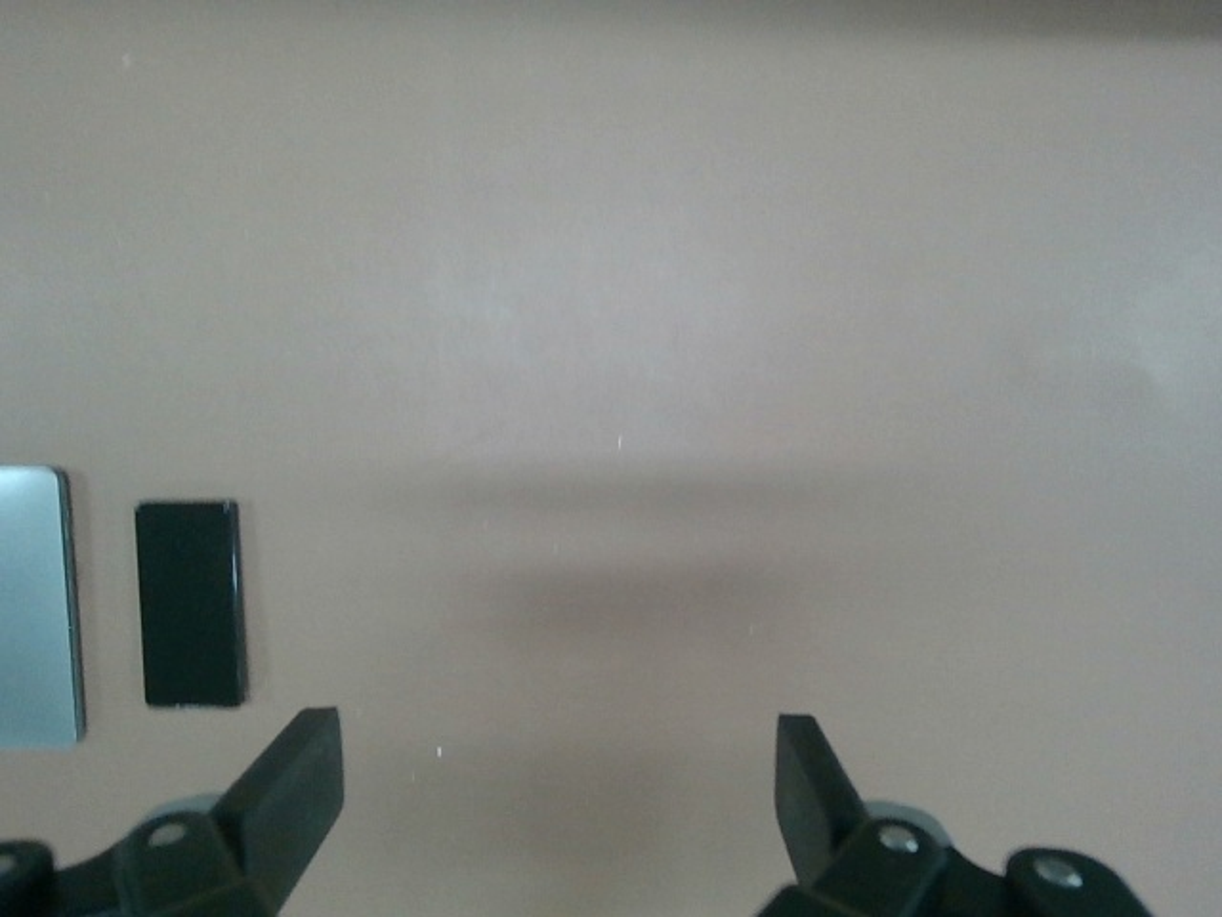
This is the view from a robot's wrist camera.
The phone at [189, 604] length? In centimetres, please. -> 16 centimetres
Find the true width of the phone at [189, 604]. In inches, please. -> 3 inches
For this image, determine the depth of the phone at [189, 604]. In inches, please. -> 22 inches
